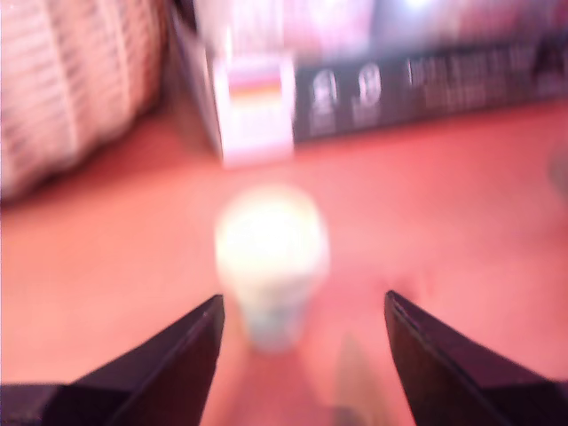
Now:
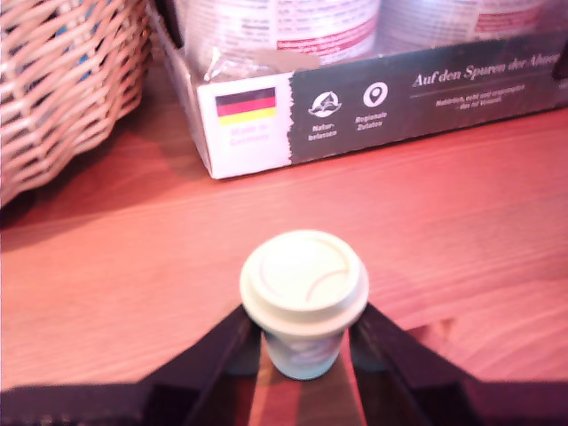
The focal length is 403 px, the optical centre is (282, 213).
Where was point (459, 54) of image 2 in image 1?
[444, 44]
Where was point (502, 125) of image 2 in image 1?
[485, 113]
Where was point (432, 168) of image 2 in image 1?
[420, 147]
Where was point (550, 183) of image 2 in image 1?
[526, 161]
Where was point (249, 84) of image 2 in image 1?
[258, 66]
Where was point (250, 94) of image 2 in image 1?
[259, 76]
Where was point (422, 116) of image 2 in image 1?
[411, 101]
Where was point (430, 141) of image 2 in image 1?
[419, 125]
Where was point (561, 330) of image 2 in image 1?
[528, 277]
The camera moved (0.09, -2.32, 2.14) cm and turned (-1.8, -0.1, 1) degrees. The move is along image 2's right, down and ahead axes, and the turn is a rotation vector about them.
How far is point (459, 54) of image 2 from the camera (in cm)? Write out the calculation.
In image 1: (444, 44)
Lens distortion: small
With the camera's turn undone = (444, 44) rotated by (1.8, 0.1, -1) degrees = (444, 26)
Disparity in y = 26 − 54 = -28 px
Pixels from centre = 26 − 213 = -187 px
Depth = (focal length × move down − pixels from centre × move ahead) ÷ disparity = (403 × (-2.32) − (-187) × 2.14) ÷ (-28) = (-934.96 − (-400.18)) ÷ (-28) = -534.78 ÷ (-28) = 19.1 cm
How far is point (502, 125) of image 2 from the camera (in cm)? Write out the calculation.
In image 1: (485, 113)
Lens distortion: small
With the camera's turn undone = (485, 113) rotated by (1.8, 0.1, -1) degrees = (486, 96)
Disparity in y = 96 − 125 = -29 px
Pixels from centre = 96 − 213 = -117 px
Depth = (focal length × move down − pixels from centre × move ahead) ÷ disparity = (403 × (-2.32) − (-117) × 2.14) ÷ (-29) = (-934.96 − (-250.38)) ÷ (-29) = -684.58 ÷ (-29) = 23.6 cm
